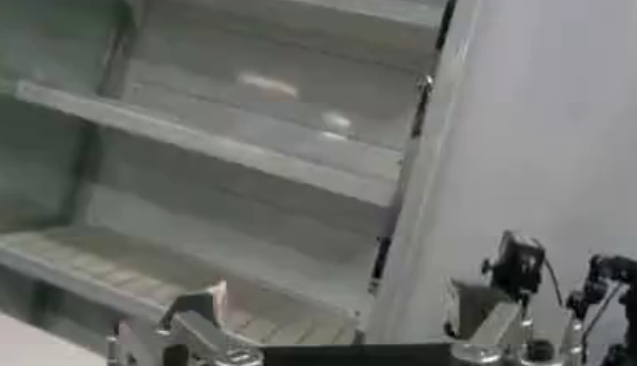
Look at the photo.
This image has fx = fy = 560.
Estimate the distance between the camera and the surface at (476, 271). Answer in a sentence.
From the viewpoint of this photo, the surface at (476, 271) is 1.48 m away.
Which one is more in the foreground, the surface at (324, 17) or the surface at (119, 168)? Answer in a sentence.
Between the surface at (324, 17) and the surface at (119, 168), the one closer to the camera is the surface at (324, 17).
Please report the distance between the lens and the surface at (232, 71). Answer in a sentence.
Along the camera's viewing axis, the surface at (232, 71) is 1.52 m out.
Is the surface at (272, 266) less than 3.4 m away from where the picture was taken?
Yes
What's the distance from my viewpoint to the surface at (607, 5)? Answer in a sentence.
The surface at (607, 5) appears at a camera distance of 1.44 m.
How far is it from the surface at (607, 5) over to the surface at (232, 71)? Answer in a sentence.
The surface at (607, 5) and the surface at (232, 71) sit about 1.01 m from each other.
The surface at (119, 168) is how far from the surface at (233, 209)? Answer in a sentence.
From the surface at (233, 209) to the surface at (119, 168) it is 0.37 m.
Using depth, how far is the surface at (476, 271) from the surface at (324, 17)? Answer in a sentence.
The direct distance between the surface at (476, 271) and the surface at (324, 17) works out to 0.77 m.
